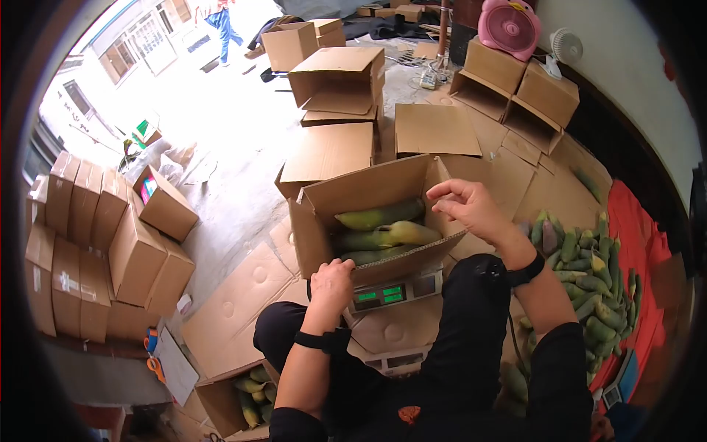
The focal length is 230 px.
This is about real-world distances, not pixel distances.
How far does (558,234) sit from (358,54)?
45.74 inches

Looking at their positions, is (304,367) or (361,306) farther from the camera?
(361,306)

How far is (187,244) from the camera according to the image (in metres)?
1.009

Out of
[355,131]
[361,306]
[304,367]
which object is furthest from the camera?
[355,131]

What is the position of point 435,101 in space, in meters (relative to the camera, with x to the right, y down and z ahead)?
(0.435, -0.735, 1.208)

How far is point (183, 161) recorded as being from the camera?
4.080ft

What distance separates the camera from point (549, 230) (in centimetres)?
70.3

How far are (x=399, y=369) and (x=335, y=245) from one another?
40.7 cm

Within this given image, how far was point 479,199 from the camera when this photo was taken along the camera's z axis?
279 mm

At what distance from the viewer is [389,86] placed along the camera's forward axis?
52.53 inches

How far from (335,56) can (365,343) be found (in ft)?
3.662

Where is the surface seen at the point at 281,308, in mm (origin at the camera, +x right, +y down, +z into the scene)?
(-148, 157, 365)

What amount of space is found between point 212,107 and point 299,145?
4.301 feet

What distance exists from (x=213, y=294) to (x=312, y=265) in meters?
0.775

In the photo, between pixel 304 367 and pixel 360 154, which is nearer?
pixel 304 367

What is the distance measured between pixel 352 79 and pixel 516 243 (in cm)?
98.4

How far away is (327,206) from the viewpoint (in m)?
0.620

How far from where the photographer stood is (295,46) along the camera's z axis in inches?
43.86

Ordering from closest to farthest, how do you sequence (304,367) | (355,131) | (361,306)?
(304,367), (361,306), (355,131)

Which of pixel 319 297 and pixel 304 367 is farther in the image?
pixel 319 297

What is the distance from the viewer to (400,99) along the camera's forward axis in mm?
1245

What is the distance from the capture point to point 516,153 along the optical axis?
991mm

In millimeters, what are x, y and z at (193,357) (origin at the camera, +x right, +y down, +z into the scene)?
(-857, 685, 733)
